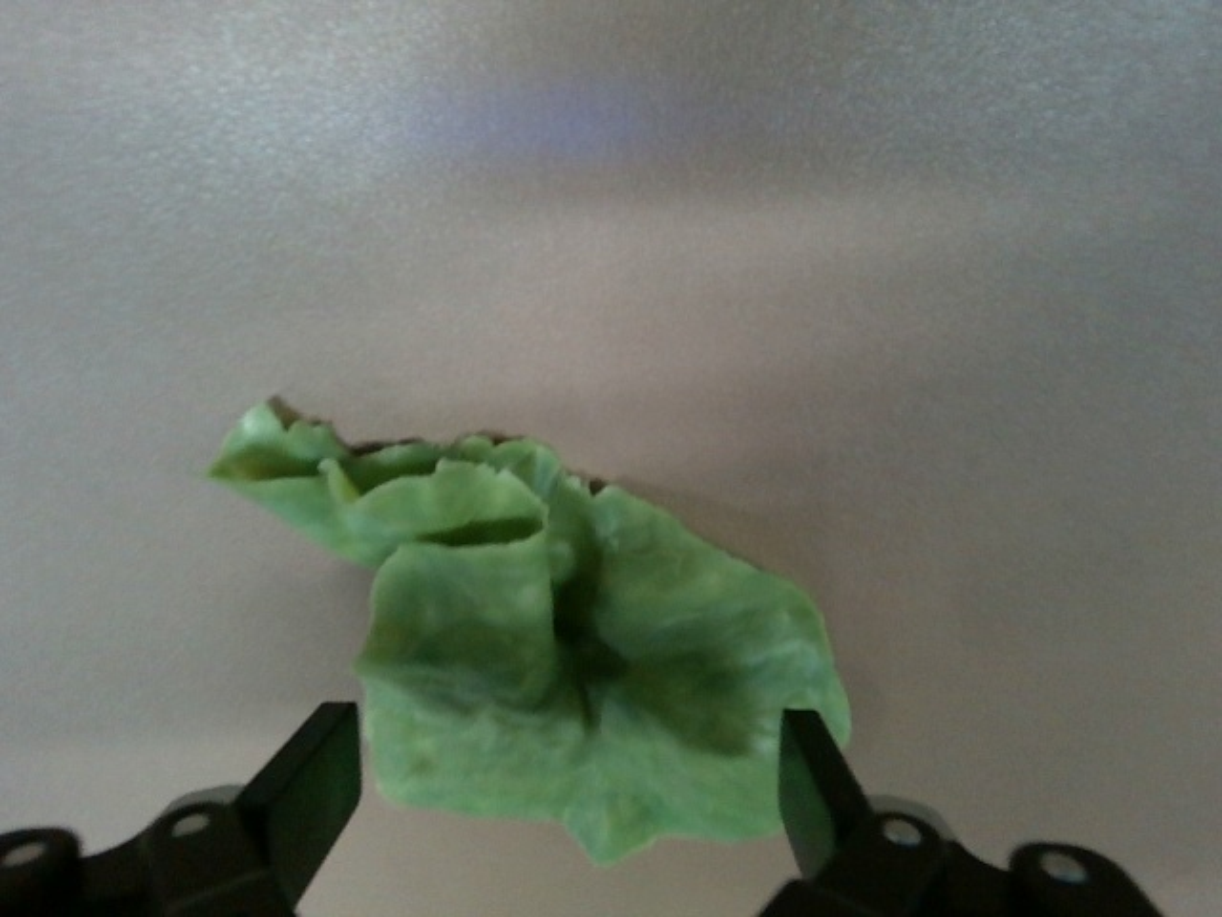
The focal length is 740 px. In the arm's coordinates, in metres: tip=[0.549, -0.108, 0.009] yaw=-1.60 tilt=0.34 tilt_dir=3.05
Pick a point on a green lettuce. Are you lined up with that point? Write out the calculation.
Green lettuce: pixel (575, 663)
Where the gripper would land: (571, 738)
Offset right in the image ≈ 0.001 m
Offset up in the image ≈ 0.018 m
Image right, in the arm's axes = (cos(yaw), sin(yaw)) = (cos(-1.60), sin(-1.60)) = (-0.029, -1.000)
Image up, in the arm's axes = (-sin(yaw), cos(yaw)) = (1.000, -0.029)
Move = offset right * image right + offset up * image up = 0.001 * (-0.029, -1.000) + 0.018 * (1.000, -0.029) = (0.018, -0.002) m
Target = tip + move = (0.549, -0.108) + (0.018, -0.002) = (0.567, -0.110) m
Distance to move = sqrt(0.018^2 + (-0.002)^2) = 0.018 m
Lined up (within 0.02 m)? 0.018 < 0.02, so yes
